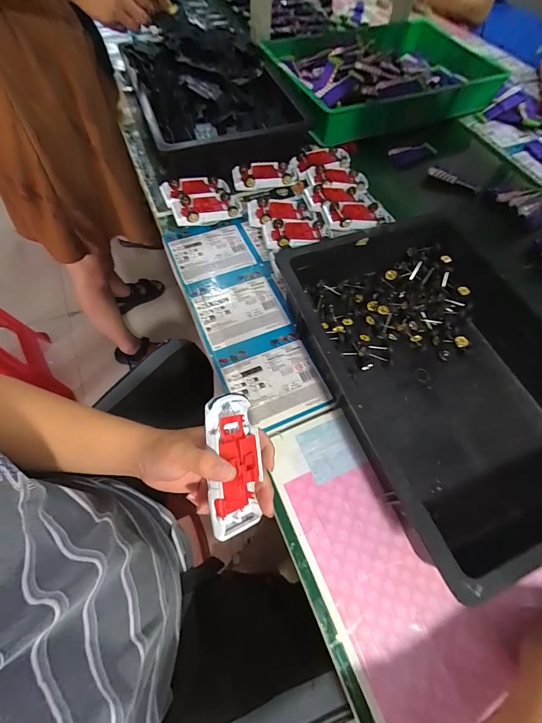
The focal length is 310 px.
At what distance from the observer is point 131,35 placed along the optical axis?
0.651 metres

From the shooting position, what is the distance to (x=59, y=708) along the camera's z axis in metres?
0.184

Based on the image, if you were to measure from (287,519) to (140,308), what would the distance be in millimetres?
1214

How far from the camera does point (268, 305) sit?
20.78 inches

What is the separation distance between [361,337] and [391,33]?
1066 millimetres

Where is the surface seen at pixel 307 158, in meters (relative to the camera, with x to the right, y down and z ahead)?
(0.080, -0.442, 0.680)

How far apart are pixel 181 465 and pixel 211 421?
0.047 meters

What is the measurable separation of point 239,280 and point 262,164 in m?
0.294

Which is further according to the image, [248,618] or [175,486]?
[248,618]

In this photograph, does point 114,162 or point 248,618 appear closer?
point 248,618

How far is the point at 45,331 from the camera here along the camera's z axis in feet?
4.020

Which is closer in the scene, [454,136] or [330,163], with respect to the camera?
[330,163]

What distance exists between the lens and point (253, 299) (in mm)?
531

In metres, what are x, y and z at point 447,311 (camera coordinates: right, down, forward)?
(0.286, -0.082, 0.508)

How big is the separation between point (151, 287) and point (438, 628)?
1.413 meters

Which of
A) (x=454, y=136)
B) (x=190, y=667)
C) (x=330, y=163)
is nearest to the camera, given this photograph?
(x=190, y=667)

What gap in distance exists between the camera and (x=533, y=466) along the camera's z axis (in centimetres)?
41.6

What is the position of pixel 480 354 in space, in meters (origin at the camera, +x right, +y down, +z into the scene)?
(0.326, -0.011, 0.488)

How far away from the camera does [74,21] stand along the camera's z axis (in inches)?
19.26

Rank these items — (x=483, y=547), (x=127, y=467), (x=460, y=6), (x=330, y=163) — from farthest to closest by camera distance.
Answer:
(x=460, y=6) > (x=330, y=163) > (x=483, y=547) > (x=127, y=467)

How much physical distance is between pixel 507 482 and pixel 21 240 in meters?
2.197

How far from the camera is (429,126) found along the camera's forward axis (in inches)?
31.93

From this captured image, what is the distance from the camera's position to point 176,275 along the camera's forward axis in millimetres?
550
